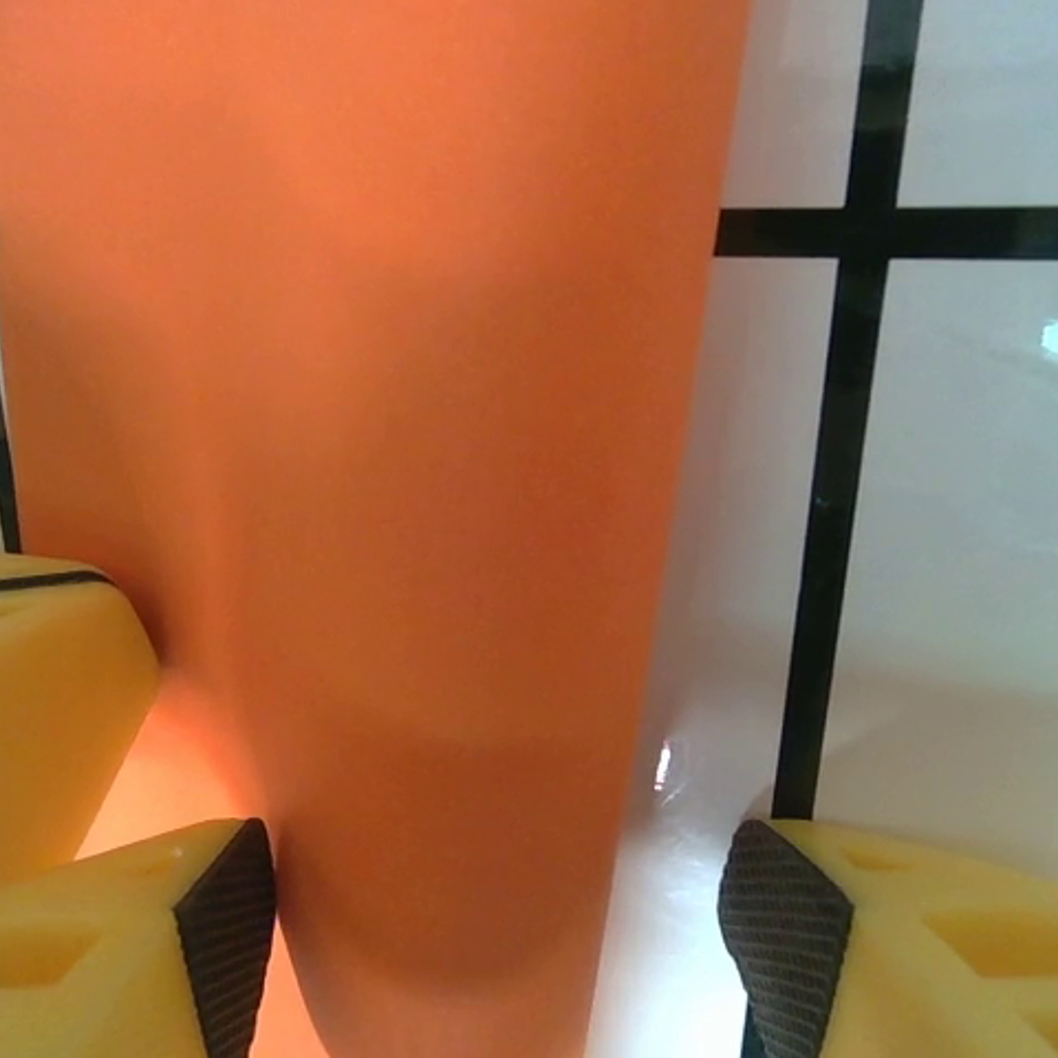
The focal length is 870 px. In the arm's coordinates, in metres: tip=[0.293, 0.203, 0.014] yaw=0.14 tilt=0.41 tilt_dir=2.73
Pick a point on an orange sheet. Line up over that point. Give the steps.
Orange sheet: at (351, 270)
Going straight down, the gripper lands at: (510, 859)
Gap right in the picture: about -0.014 m
Gap up in the picture: about 0.061 m
Picture right, in the arm's axes = (cos(yaw), sin(yaw)) = (cos(0.14), sin(0.14)) = (0.990, 0.140)
Picture up, in the arm's axes = (-sin(yaw), cos(yaw)) = (-0.140, 0.990)
Move = gap right * picture right + gap up * picture up = -0.014 * (0.990, 0.140) + 0.061 * (-0.140, 0.990) = (-0.022, 0.058) m
Goal = tip + move = (0.293, 0.203) + (-0.022, 0.058) = (0.271, 0.261) m
Length of the move = sqrt((-0.022)^2 + 0.058^2) = 0.062 m
Lined up to begin with (within 0.02 m)? 0.062 >= 0.02, so no
